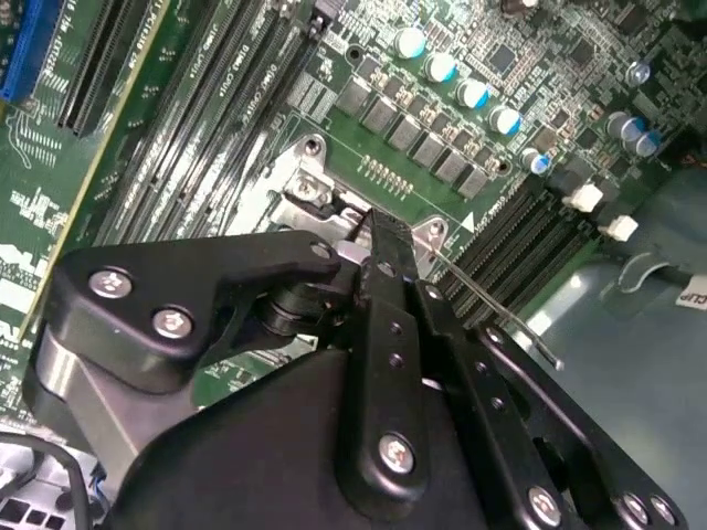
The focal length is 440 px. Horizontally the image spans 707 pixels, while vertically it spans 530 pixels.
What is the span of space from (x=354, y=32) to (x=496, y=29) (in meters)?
0.046

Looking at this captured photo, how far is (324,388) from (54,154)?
0.133 m

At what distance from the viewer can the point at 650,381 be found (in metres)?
0.141

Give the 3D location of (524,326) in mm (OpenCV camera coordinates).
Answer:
(73, 28, 186)

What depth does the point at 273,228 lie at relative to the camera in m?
0.163

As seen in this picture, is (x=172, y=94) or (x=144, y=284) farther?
(x=172, y=94)

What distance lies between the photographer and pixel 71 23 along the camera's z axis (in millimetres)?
131

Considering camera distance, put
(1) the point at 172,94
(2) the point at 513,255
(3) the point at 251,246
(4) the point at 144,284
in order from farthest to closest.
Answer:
(2) the point at 513,255, (1) the point at 172,94, (3) the point at 251,246, (4) the point at 144,284

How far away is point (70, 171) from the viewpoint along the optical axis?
151 millimetres

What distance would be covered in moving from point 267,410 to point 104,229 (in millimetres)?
122

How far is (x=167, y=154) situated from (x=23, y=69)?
0.148ft

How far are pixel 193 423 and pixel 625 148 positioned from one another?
16.9cm

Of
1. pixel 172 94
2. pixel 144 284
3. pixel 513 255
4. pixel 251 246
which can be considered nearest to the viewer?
pixel 144 284

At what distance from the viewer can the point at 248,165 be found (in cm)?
15.3

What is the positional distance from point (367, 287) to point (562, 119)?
0.099m

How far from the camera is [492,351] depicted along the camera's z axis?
11.5 cm

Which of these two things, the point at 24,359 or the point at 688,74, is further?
the point at 24,359

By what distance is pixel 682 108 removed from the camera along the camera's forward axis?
155 millimetres

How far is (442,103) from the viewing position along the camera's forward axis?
148 millimetres

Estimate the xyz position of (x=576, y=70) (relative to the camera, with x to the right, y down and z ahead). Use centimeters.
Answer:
(7.6, -6.5, 14.6)

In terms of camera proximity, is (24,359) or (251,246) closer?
(251,246)

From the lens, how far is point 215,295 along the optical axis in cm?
8.4

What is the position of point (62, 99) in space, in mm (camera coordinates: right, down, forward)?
(-94, -53, 141)
